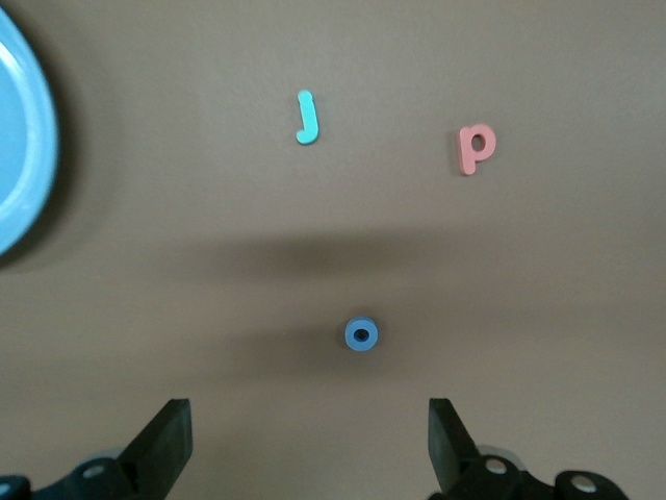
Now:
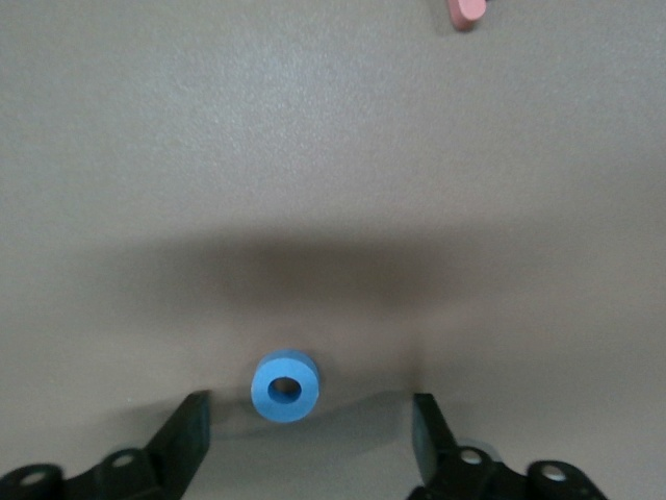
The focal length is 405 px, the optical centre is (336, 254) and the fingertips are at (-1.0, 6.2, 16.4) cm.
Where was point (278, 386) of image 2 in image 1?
[357, 333]
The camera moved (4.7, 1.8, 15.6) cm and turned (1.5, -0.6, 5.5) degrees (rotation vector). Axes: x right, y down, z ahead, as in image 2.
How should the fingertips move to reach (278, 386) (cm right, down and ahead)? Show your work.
Match in image 1: (357, 333)
Lens distortion: small
With the camera's turn undone = (357, 333) rotated by (-1.5, 0.6, -5.5) degrees = (369, 342)
Disparity in x = 369 − 278 = 91 px
Pixels from centre = 369 − 336 = 33 px
Depth = (focal length × move right − pixels from centre × move ahead) / disparity = (405 × 4.7 − 33 × 15.6) / 91 = (1903.5 − 514.8) / 91 = 1388.7 / 91 = 15.3 cm
Right of the camera = (x − centre x) × depth / focal length = (278 − 336) × 15.3 / 405 = -2.2 cm
Down from the camera = (y − centre y) × depth / focal length = (386 − 254) × 15.3 / 405 = 5.0 cm
From the fingertips = (right, down, depth) − fingertips = (-2.2, 5.0, 15.3) − (-1.0, 6.2, 16.4) = (-1.2, -1.2, -1.1) cm
Between the fingers? maybe
